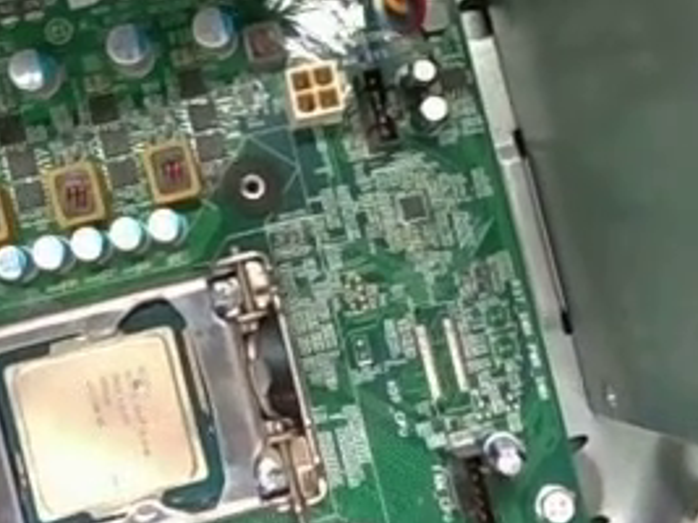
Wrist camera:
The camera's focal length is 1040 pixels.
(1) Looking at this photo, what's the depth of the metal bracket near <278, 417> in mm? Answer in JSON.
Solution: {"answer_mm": 204}
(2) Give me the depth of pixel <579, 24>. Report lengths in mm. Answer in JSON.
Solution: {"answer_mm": 178}
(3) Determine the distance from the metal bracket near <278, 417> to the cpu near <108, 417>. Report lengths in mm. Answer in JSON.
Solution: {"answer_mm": 33}
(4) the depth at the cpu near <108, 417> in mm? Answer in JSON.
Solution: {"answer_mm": 196}
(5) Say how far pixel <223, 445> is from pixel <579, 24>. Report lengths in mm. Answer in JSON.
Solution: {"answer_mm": 102}
